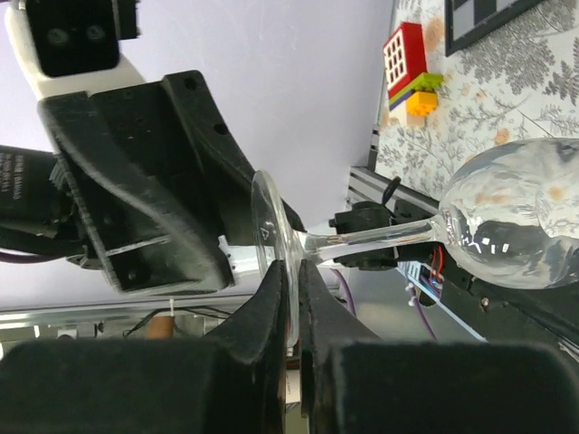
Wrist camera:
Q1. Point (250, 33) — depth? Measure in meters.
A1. 0.706 m

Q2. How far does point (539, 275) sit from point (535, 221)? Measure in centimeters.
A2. 2.3 cm

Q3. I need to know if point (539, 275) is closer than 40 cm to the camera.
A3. Yes

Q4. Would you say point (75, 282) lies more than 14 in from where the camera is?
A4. Yes

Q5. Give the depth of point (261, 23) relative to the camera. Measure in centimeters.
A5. 70.6 cm

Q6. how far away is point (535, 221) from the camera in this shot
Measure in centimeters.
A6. 14.9 cm

